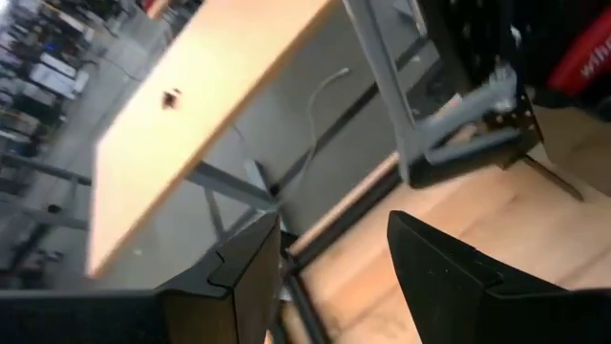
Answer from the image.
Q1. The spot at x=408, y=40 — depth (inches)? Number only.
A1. 58.8

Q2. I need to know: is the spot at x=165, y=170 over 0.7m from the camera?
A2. yes

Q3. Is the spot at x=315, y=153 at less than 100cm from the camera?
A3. no

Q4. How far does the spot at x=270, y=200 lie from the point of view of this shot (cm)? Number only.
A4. 157.1

